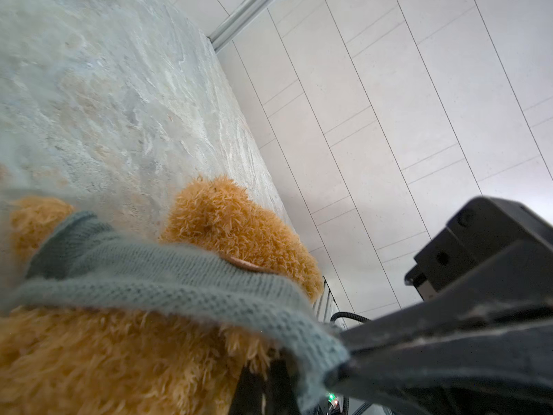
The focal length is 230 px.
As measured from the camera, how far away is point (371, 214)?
2.169 feet

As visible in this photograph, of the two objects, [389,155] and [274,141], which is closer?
[389,155]

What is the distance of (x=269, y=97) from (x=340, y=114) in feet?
0.691

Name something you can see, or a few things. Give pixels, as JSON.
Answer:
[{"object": "grey-blue knitted sweater", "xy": [158, 280]}]

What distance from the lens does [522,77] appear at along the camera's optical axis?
54.6 centimetres

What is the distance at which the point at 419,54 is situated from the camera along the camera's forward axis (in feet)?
1.936

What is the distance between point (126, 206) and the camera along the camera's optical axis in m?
0.208

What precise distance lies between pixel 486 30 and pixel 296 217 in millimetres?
576

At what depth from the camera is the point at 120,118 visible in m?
0.246

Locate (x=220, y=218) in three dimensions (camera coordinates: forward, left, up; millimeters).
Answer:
(151, 38, -7)

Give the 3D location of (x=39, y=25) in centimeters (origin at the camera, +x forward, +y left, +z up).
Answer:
(20.8, 21.7, 15.6)

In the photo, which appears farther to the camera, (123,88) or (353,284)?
(353,284)

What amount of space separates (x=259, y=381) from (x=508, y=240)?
103mm

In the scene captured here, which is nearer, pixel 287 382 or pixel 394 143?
pixel 287 382

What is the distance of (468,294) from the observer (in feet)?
0.227

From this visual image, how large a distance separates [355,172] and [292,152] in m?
0.186

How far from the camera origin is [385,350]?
0.201ft

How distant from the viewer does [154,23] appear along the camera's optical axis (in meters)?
0.407
